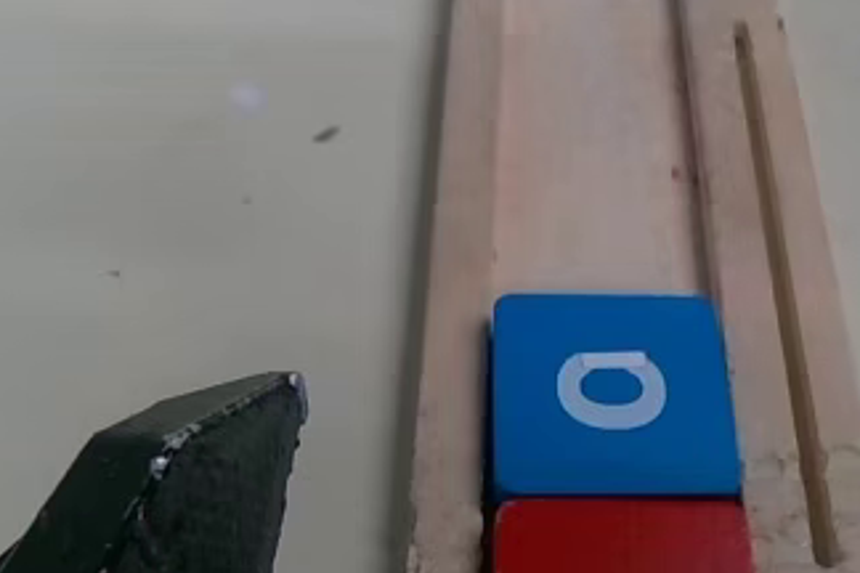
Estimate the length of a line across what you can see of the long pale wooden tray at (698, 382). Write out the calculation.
Actual span ≈ 6.2 cm
Edges: (423, 382), (853, 382)
Span in pixels = 853 − 423 = 430 px
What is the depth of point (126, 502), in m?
0.069
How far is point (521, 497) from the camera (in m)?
0.127
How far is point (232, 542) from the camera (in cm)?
8.4
